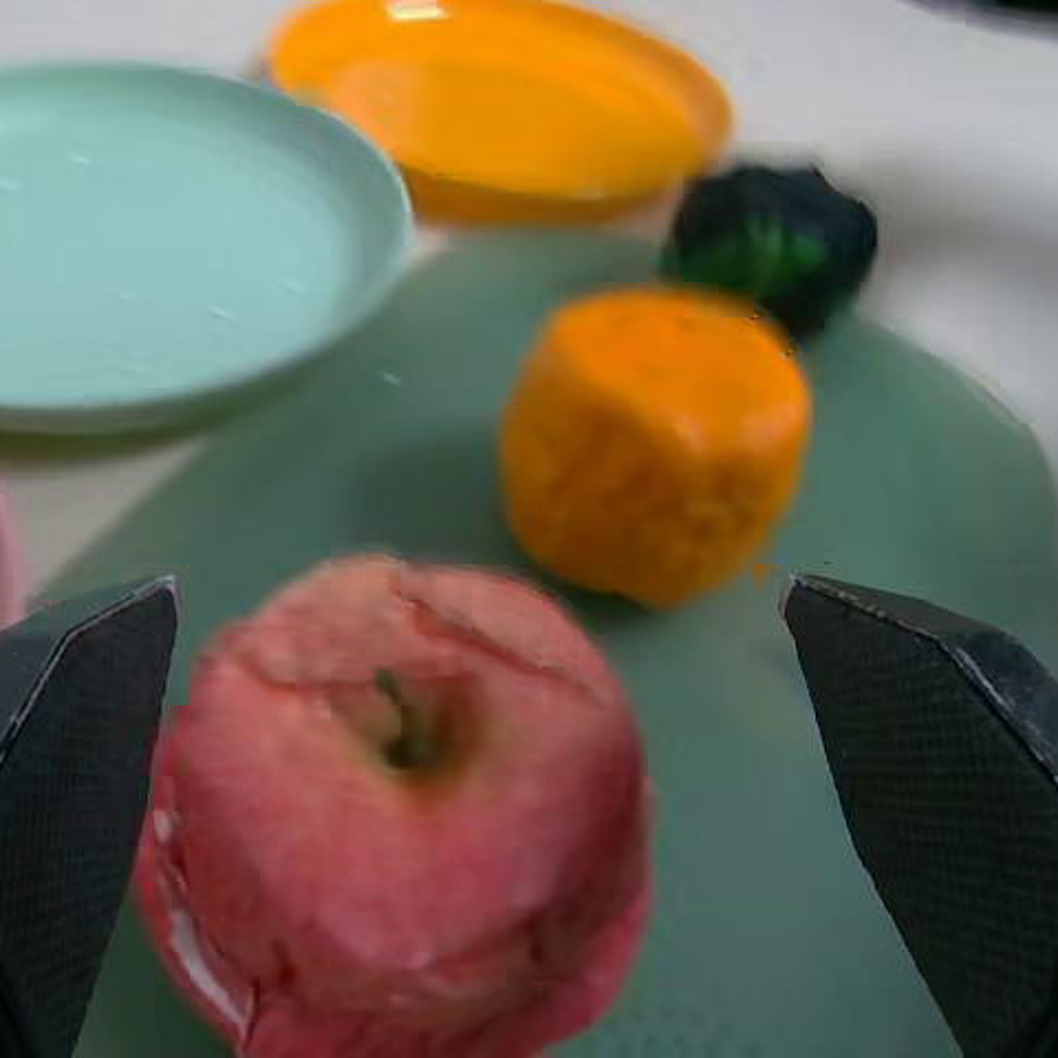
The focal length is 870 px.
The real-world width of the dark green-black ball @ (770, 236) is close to 5.9 cm.
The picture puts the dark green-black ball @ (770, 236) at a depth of 24.4 cm.
